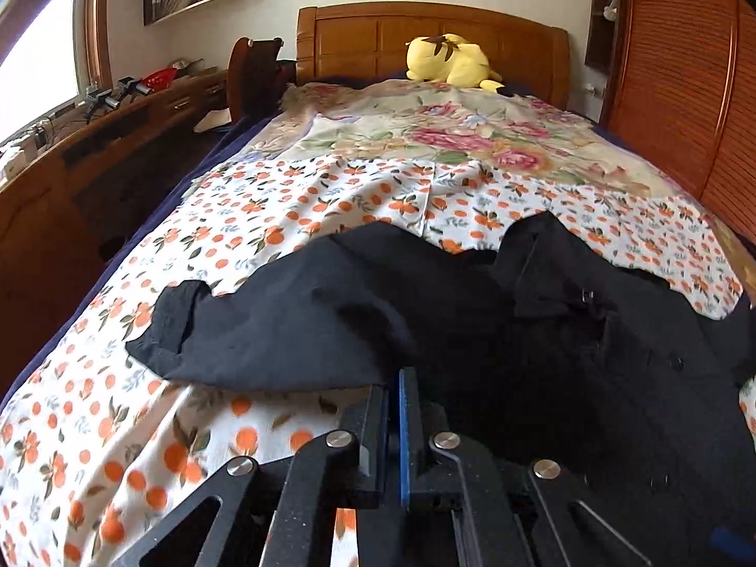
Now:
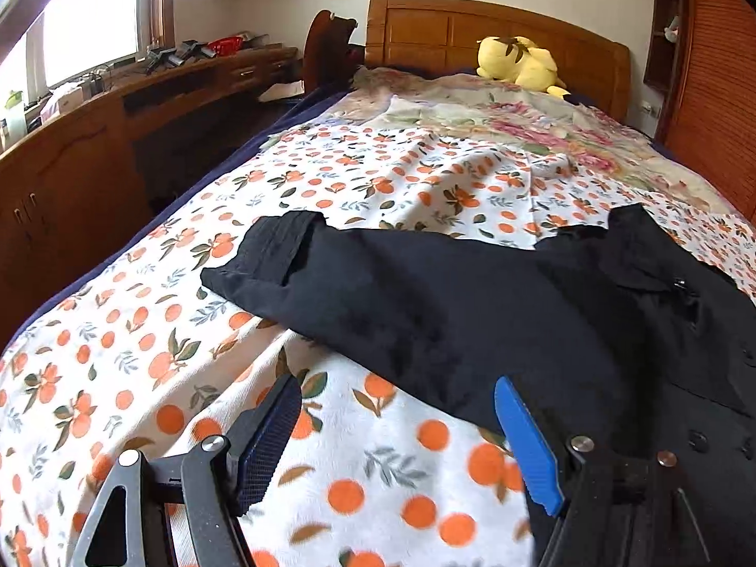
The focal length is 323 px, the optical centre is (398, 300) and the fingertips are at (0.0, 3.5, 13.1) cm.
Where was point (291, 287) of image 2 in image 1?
[184, 354]
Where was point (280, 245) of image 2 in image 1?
[174, 318]
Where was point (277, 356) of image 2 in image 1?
[173, 421]
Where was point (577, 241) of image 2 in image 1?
[460, 271]
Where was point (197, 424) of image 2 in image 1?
[129, 474]
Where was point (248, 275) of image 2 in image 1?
[157, 344]
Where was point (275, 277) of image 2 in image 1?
[172, 347]
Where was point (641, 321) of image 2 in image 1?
[535, 353]
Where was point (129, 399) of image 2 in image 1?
[88, 456]
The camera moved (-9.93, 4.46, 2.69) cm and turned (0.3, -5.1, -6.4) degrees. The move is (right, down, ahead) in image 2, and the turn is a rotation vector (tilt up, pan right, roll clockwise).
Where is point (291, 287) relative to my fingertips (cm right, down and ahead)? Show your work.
In image 1: (184, 354)
Lens distortion: too large to triangulate
Depth by eye ~ 23.7 cm
Right of the camera ~ -8.1 cm
Down from the camera ~ -1.0 cm
Offset = (right, down, depth) - fingertips = (-8.1, -1.0, 23.7) - (0.0, 3.5, 13.1) = (-8.1, -4.5, 10.6) cm
Would closing now pinch that exact spot? no
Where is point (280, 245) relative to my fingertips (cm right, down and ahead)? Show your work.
In image 1: (174, 318)
Lens distortion: too large to triangulate
Depth by eye ~ 27.3 cm
Right of the camera ~ -10.6 cm
Down from the camera ~ -4.9 cm
Offset = (right, down, depth) - fingertips = (-10.6, -4.9, 27.3) - (0.0, 3.5, 13.1) = (-10.6, -8.4, 14.2) cm
Would closing now pinch that exact spot? no
